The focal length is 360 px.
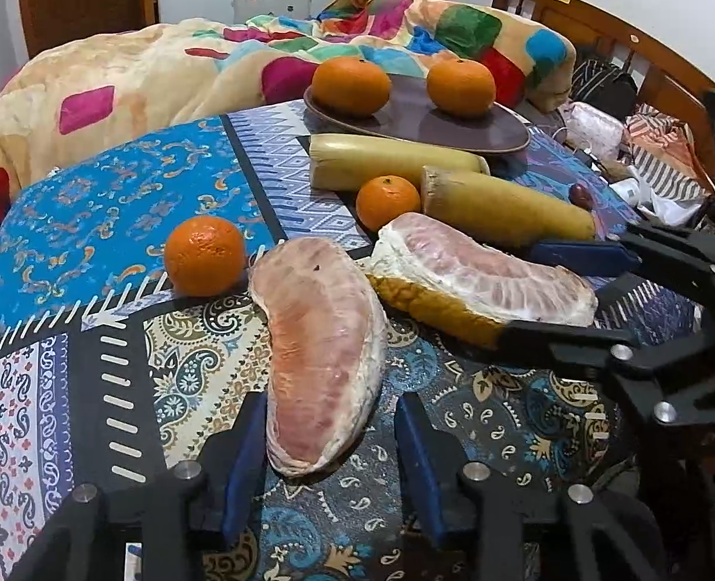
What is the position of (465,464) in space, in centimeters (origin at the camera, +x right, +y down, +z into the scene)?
(2.7, 4.2, 7.7)

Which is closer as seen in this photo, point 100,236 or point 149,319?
point 149,319

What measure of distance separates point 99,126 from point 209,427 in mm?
474

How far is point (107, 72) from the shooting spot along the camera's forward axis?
16.05 inches

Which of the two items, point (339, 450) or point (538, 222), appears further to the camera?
point (538, 222)

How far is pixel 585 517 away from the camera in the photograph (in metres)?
0.055

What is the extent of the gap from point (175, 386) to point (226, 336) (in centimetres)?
3.0

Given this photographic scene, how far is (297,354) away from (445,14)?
0.873 meters

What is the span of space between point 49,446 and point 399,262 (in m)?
0.167

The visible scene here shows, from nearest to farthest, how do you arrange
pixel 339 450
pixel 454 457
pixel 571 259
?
pixel 454 457 → pixel 339 450 → pixel 571 259

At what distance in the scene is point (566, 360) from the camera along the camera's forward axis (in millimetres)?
106

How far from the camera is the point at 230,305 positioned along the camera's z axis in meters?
0.150

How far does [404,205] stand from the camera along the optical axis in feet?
0.574

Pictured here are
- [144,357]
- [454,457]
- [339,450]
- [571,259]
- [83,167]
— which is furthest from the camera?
[83,167]

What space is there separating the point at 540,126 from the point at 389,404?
82.3cm

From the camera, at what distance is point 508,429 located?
12.2cm

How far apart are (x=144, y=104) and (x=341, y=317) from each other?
1.528 ft

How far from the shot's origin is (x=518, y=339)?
0.410 feet

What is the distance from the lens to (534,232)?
171mm

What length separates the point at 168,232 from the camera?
177mm

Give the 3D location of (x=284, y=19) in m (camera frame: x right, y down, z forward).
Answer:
(-0.197, -0.808, 0.824)

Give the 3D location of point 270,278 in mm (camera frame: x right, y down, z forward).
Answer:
(-36, -5, 148)

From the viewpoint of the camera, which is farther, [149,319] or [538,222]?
[538,222]
